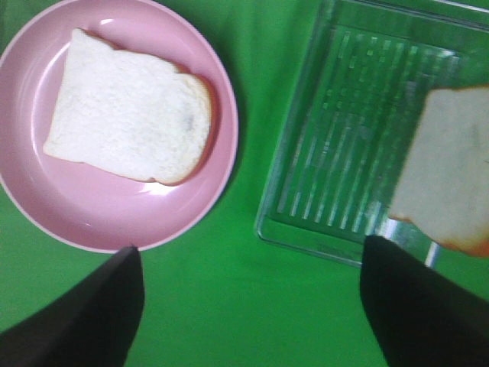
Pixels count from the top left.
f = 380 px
the on-screen vertical direction for getting the bread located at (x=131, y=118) to the plate located at (x=92, y=209) is down
For it to be horizontally centred in the picture, the bread would have to travel to the right.
